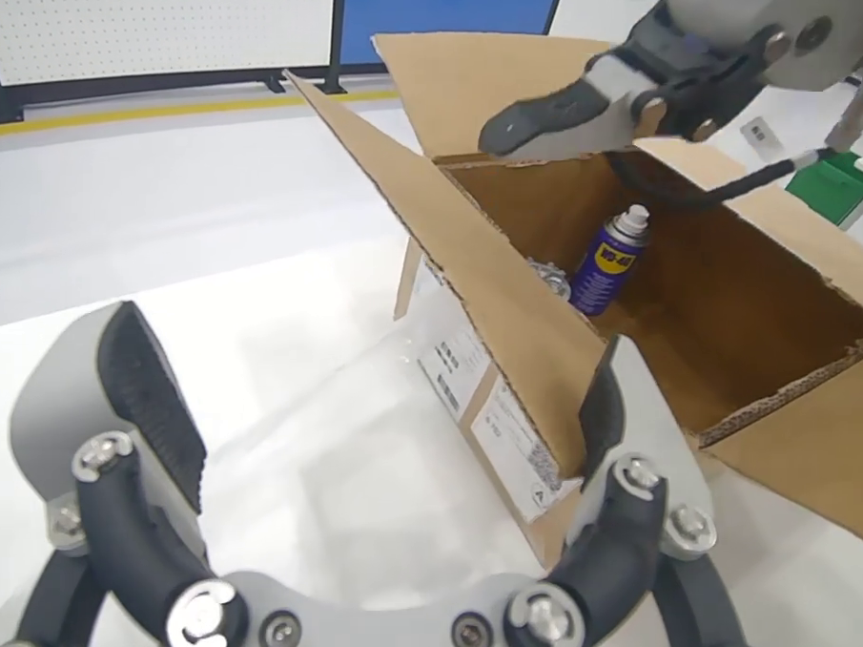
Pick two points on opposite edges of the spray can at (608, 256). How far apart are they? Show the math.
Physical span ≈ 4.3 cm
Edges: (589, 245), (630, 270)
Span in the image = sqrt((630 - 589)^2 + (270 - 245)^2) = 48 px
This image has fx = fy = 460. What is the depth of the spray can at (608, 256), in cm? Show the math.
Depth = focal length * physical span / span in the image = 460 * 4.3 / 48 = 41.2 cm
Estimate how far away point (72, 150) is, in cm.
173.0
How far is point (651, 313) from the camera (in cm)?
45.7
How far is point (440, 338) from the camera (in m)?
0.366
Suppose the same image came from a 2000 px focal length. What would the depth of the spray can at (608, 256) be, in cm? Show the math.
Depth = focal length * physical span / span in the image = 2000 * 4.3 / 48 = 179.2 cm
